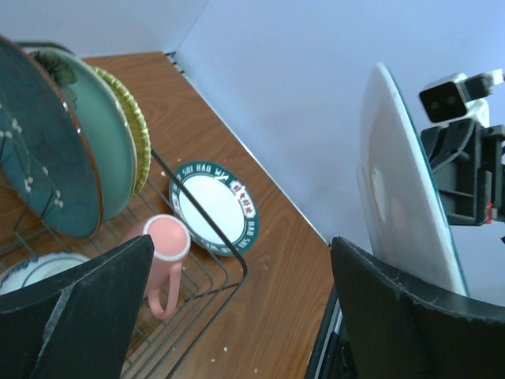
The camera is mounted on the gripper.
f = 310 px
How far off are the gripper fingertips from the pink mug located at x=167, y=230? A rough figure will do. 225mm
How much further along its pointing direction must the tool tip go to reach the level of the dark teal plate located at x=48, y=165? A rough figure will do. 168mm
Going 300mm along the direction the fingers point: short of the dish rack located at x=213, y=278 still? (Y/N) N
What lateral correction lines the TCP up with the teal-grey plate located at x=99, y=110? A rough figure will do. left: 149mm
